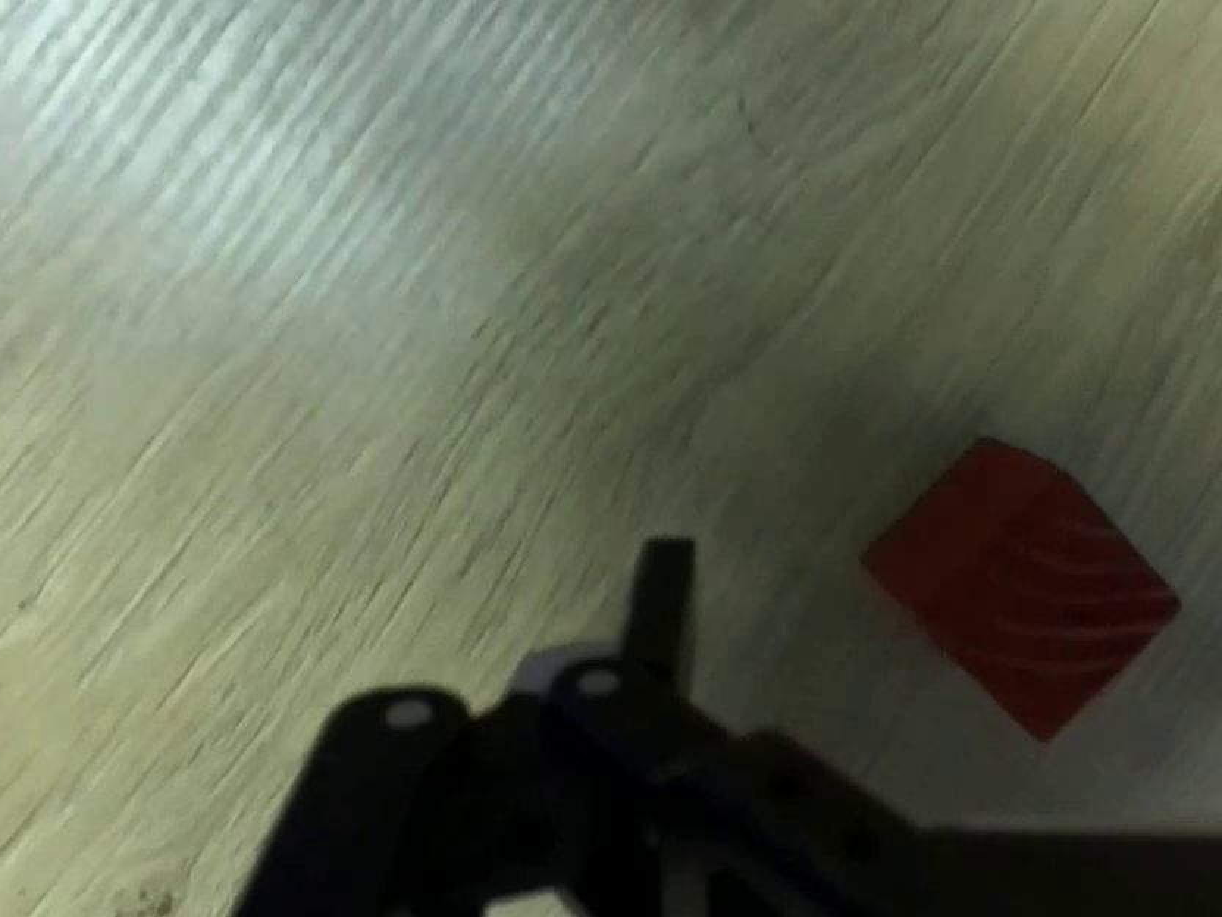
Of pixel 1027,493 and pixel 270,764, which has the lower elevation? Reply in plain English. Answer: Of pixel 1027,493 and pixel 270,764, pixel 270,764 is lower.
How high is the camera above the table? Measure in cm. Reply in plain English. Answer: The lens's height over the table is 21.4 cm.
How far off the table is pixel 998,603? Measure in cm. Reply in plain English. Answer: Relative to the table, the height of pixel 998,603 is 3.7 cm.
